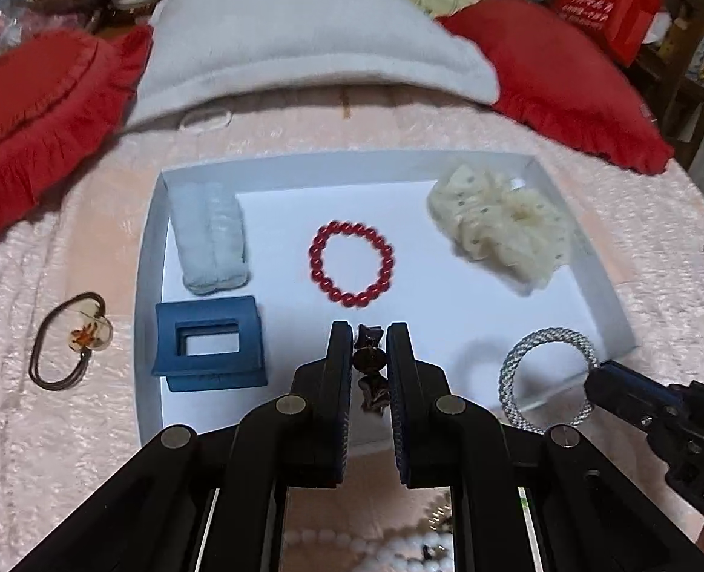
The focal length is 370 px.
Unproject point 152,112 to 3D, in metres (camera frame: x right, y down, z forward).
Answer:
(-0.187, -0.154, 0.281)

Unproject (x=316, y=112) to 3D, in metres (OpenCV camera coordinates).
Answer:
(-0.037, -0.174, 0.347)

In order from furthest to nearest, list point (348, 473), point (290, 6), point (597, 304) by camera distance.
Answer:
1. point (290, 6)
2. point (597, 304)
3. point (348, 473)

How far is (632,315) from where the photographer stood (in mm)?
272

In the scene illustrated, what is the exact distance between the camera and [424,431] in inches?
2.99

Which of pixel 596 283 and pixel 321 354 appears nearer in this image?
pixel 321 354

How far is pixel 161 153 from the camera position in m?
0.30

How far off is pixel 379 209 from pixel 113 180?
23.1 centimetres

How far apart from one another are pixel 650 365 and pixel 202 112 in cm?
49.5

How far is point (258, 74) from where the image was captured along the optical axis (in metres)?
0.30

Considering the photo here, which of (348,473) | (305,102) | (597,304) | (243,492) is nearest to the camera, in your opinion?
(243,492)

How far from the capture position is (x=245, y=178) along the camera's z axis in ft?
0.89

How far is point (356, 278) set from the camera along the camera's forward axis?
0.845 feet

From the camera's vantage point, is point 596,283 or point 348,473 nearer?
point 348,473

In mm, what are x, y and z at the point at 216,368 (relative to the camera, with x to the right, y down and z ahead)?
(-73, 46, 190)

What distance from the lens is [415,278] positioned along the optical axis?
26.4 cm

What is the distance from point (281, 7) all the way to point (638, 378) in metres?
0.41

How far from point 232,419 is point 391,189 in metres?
0.22

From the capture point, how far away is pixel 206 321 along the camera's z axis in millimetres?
205

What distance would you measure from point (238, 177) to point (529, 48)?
1.355 feet

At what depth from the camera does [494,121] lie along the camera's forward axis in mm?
375

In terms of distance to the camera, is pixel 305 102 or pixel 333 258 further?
pixel 305 102

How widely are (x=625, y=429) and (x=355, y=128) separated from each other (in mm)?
366
